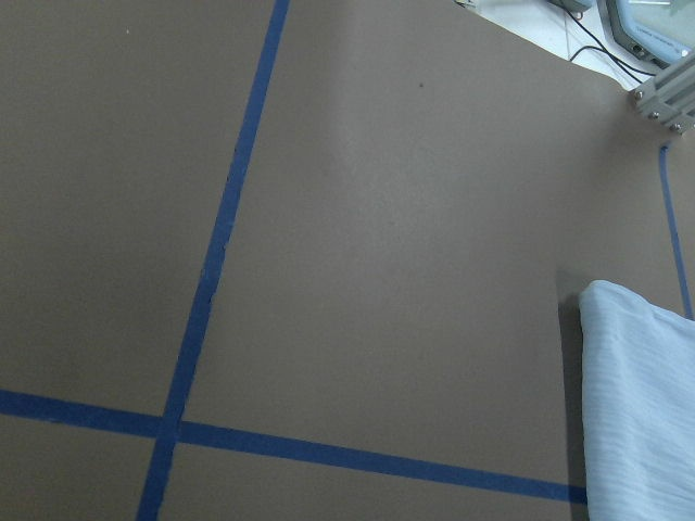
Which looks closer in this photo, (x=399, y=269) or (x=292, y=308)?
(x=292, y=308)

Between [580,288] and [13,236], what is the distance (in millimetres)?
370

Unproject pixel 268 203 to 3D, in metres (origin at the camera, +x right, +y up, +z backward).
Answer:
(-0.048, 0.036, -0.304)

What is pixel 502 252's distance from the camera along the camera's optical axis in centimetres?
36.7

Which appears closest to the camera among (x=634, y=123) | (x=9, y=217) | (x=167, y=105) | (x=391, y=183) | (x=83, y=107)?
(x=9, y=217)

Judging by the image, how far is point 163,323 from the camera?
25.3cm

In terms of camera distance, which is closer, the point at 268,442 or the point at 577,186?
the point at 268,442

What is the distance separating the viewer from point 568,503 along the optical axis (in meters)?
0.311

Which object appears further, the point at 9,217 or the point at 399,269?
the point at 399,269

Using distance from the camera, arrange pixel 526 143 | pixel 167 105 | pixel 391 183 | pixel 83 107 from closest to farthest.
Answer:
pixel 83 107
pixel 167 105
pixel 391 183
pixel 526 143

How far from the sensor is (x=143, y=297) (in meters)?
0.254

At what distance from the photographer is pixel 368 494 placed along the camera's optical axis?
0.263 m

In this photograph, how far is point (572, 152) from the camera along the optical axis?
0.448 m

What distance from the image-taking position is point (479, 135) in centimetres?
40.6

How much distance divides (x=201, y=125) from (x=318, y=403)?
17.8cm

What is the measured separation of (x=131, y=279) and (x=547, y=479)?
0.270 metres

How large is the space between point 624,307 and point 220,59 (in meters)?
0.348

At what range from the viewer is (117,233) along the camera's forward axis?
26.1 centimetres

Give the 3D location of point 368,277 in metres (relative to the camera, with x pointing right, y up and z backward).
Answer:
(0.013, -0.008, -0.313)

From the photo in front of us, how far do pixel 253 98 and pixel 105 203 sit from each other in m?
0.119

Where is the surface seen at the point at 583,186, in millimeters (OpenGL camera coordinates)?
(204, 67, -436)

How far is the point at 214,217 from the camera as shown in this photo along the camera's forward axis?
0.938ft

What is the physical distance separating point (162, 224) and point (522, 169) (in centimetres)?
28.5
